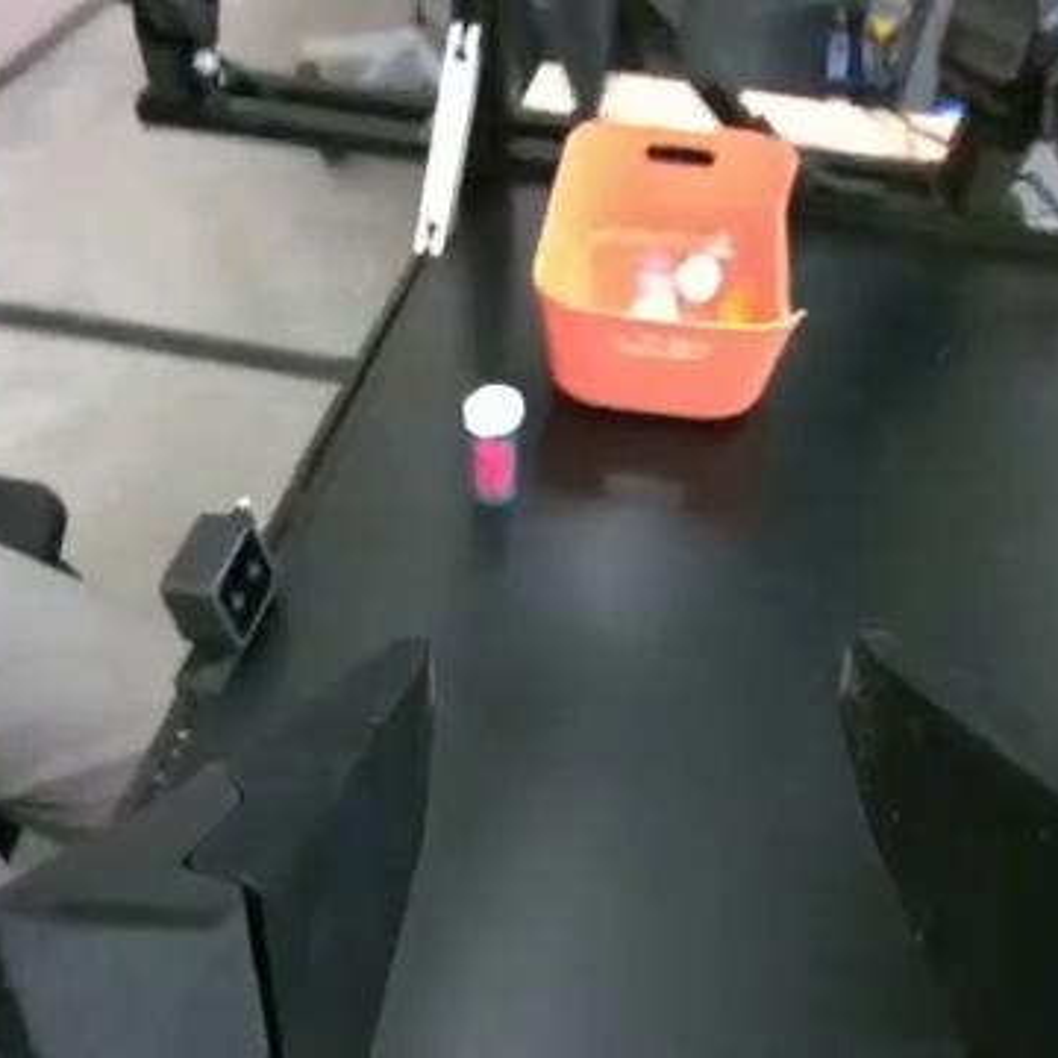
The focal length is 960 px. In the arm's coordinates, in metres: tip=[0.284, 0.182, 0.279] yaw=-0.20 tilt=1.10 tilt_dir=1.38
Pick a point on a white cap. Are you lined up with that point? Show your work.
White cap: at (492, 407)
Going straight down, the gripper lands: below the image
Gap right in the image ≈ -0.047 m
Gap up in the image ≈ 0.294 m
Image right, in the arm's axes = (cos(yaw), sin(yaw)) = (cos(-0.20), sin(-0.20)) = (0.980, -0.199)
Image up, in the arm's axes = (-sin(yaw), cos(yaw)) = (0.199, 0.980)
Move = gap right × image right + gap up × image up = -0.047 × (0.980, -0.199) + 0.294 × (0.199, 0.980) = (0.012, 0.297) m
New position = tip + move = (0.284, 0.182) + (0.012, 0.297) = (0.296, 0.479) m
Distance to move = √(0.012² + 0.297²) = 0.297 m
Lined up (within 0.02 m)? 0.297 ≥ 0.02, so no
